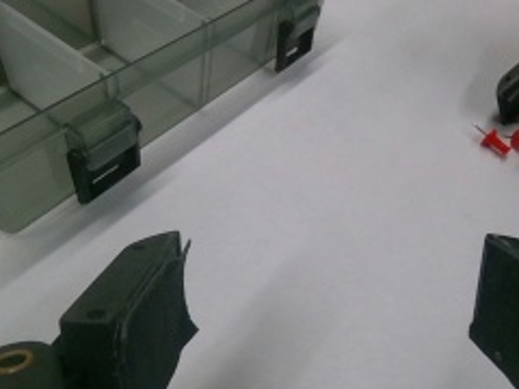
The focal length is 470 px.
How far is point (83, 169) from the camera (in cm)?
15.1
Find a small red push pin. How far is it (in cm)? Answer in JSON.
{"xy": [491, 141], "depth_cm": 22.9}
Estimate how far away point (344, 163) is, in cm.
20.8
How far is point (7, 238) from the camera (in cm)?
15.6
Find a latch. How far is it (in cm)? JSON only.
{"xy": [102, 135], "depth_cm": 14.9}
